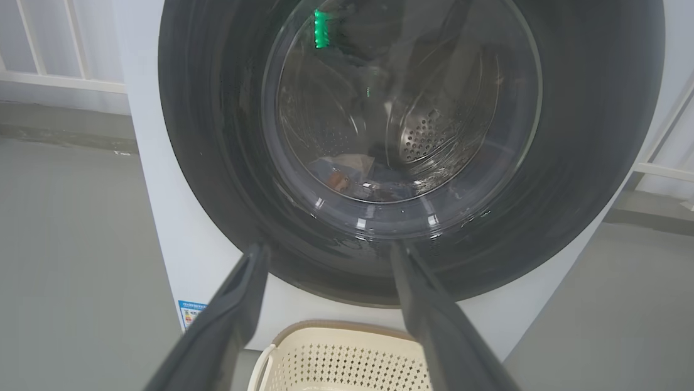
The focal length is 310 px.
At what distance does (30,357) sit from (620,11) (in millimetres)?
910

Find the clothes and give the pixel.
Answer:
[352,176]

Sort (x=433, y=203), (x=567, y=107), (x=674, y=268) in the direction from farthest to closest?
(x=674, y=268) > (x=433, y=203) > (x=567, y=107)

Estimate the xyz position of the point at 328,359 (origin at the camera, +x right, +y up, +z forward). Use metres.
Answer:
(-0.029, -0.268, 0.498)

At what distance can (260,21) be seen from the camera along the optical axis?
0.884ft

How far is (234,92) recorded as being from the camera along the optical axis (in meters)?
0.30

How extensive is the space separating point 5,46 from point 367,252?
4.413 ft

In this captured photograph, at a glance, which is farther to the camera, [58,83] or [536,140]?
[58,83]

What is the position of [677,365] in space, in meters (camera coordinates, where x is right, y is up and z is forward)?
(0.711, -0.365, 0.628)

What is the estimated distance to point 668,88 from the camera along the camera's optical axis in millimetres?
298

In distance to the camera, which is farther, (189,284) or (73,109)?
(73,109)

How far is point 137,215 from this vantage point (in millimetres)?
840

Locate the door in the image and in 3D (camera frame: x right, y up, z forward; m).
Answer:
(591, 100), at (0.224, 0.087, 0.279)

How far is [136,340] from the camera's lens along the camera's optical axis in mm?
545

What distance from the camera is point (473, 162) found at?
36.8 cm

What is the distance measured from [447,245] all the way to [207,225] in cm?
30.8

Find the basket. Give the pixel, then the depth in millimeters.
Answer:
[339, 377], 514 millimeters

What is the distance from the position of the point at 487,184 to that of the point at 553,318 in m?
0.55

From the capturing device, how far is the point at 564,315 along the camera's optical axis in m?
0.72

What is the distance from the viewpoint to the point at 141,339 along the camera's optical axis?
546 mm
